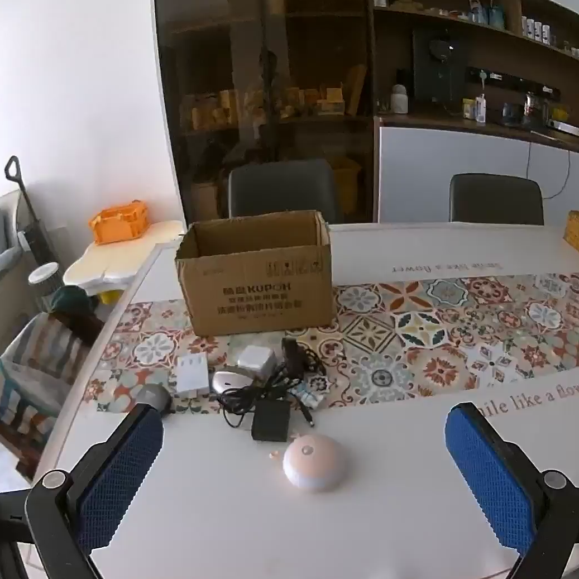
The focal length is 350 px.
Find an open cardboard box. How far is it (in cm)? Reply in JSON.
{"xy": [258, 275], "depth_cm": 49.6}
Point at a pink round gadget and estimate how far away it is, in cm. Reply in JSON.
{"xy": [314, 461], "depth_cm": 34.3}
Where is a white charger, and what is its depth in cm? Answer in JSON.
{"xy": [255, 358], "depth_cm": 48.0}
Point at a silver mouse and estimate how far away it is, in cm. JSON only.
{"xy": [228, 379], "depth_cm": 44.9}
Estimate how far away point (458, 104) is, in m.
1.355
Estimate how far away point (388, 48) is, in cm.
126.0
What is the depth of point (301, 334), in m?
0.561
